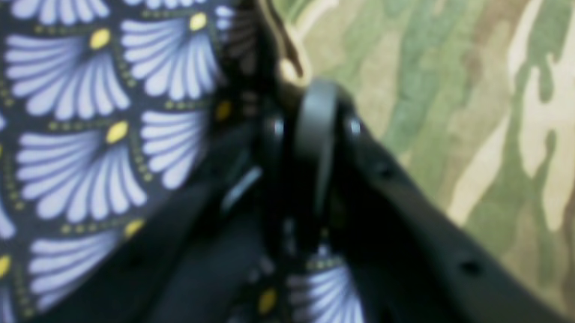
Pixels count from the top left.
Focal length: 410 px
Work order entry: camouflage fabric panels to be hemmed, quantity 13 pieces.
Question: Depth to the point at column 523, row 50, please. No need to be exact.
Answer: roughly 0.15 m

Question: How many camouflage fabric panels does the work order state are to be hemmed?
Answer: The work order states that 13 pieces are to be hemmed.

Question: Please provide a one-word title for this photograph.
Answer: Textiles

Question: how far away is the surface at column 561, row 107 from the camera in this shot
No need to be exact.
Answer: roughly 0.15 m

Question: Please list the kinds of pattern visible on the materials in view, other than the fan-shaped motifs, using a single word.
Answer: Camouflage

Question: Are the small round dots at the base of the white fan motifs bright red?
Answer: No, the round dots at the base of the white fan motifs are yellow.

